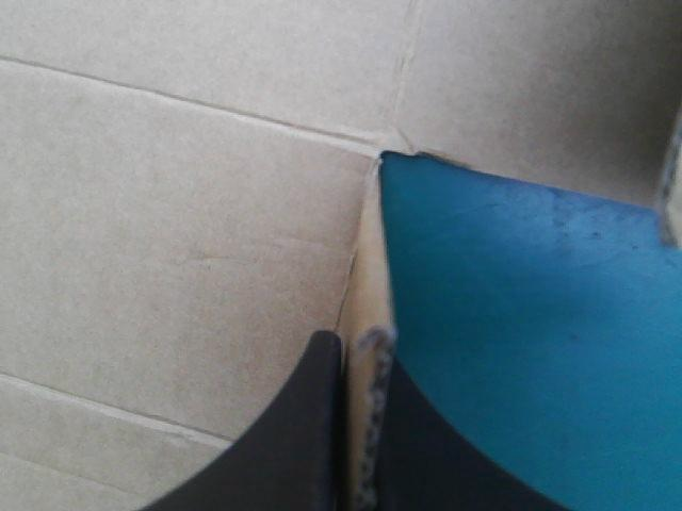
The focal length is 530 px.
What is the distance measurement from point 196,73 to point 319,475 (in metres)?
0.108

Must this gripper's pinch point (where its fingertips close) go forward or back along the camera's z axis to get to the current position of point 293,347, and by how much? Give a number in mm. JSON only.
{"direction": "forward", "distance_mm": 28}

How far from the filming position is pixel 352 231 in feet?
0.461

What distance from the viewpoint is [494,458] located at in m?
0.148

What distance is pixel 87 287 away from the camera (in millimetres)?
157

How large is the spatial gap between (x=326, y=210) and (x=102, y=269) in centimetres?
7.0

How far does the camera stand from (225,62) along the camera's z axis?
137 mm

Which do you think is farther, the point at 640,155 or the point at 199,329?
the point at 199,329

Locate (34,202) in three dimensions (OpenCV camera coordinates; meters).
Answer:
(-0.089, -0.008, 0.154)

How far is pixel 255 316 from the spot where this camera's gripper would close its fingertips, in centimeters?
3.9

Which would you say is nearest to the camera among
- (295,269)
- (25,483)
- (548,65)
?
(548,65)

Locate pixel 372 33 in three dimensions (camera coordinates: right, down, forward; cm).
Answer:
(0.8, -4.8, 12.9)

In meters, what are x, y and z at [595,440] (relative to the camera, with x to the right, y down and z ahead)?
(0.068, 0.056, 0.142)

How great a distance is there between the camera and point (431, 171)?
0.134 meters

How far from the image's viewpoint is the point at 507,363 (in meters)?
0.141

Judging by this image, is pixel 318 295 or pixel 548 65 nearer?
pixel 548 65

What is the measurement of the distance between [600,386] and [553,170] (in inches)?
2.31

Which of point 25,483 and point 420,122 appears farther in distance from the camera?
point 25,483

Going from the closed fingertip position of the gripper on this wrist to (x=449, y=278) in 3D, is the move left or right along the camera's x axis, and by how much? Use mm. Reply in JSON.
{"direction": "right", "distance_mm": 27}

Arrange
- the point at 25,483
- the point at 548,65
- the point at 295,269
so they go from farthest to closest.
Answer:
the point at 25,483
the point at 295,269
the point at 548,65

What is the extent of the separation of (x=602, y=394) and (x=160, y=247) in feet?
0.415

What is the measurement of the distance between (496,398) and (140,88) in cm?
12.8

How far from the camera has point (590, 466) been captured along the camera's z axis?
144 mm

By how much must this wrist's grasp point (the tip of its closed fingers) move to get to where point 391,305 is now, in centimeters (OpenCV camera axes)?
(1.3, -1.2, 2.1)

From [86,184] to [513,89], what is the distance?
117 mm

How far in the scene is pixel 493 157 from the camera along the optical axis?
0.131 metres

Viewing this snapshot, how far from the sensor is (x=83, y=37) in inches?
5.59
